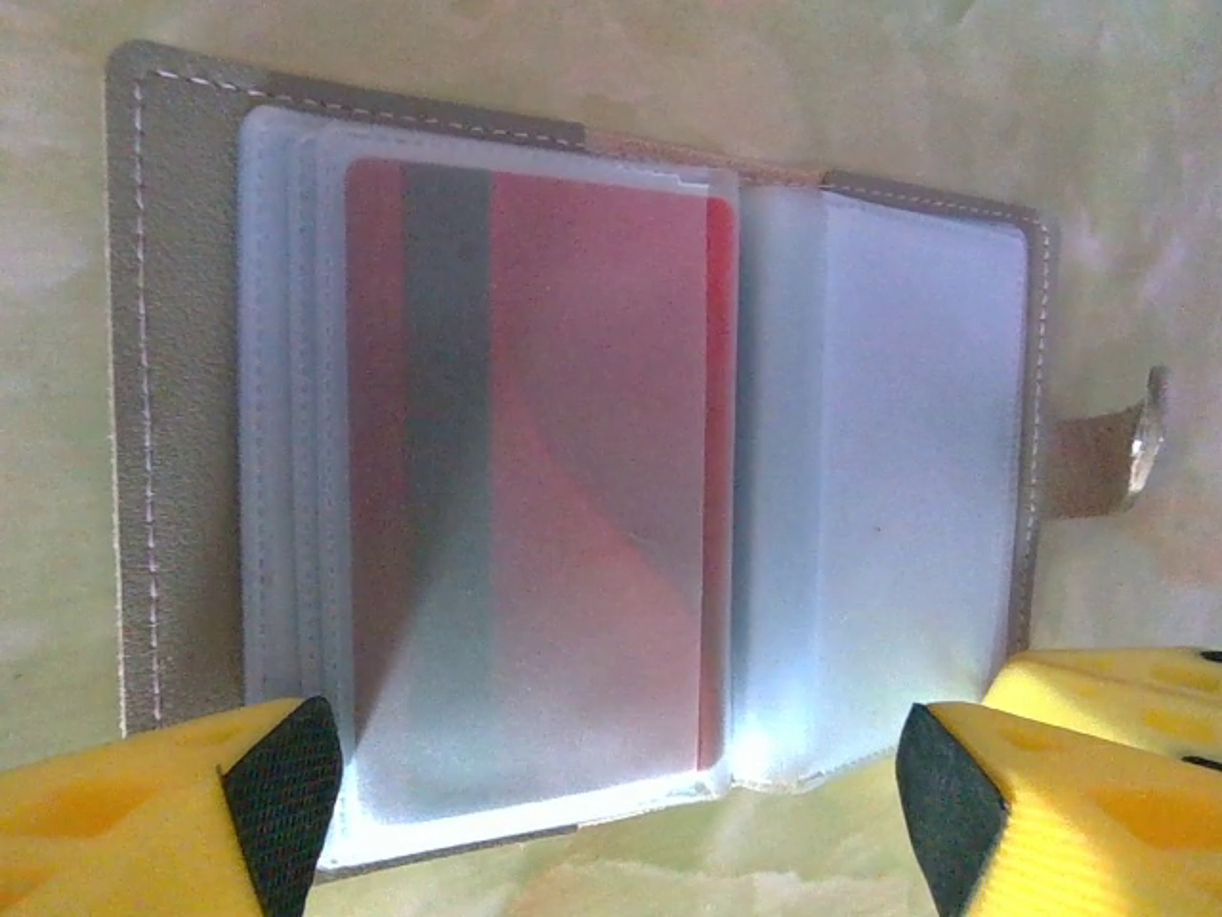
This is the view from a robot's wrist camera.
Would the reddish credit card seen at [541, 323] overhang the gripper more than the grey stitched folding card holder seen at [898, 440] does?

no

With a close-up lens at one fixed working distance, which of the reddish credit card seen at [541, 323] or the grey stitched folding card holder seen at [898, 440] would take less scanning to image completely?

the reddish credit card

